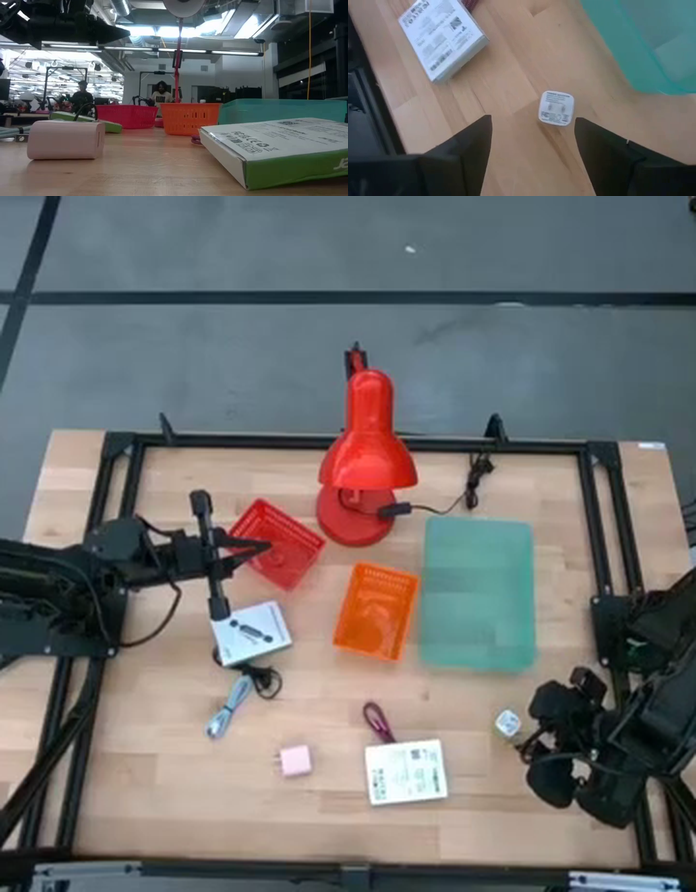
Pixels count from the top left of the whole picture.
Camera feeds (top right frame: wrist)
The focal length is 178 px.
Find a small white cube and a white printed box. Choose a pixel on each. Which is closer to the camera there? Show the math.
Small white cube: pixel (556, 108), depth ≈ 17.3 cm
White printed box: pixel (440, 35), depth ≈ 21.7 cm
Depths: 17.3 < 21.7
Closer: small white cube
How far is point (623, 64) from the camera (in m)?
0.203
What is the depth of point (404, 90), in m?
0.247
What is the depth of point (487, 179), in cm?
21.5
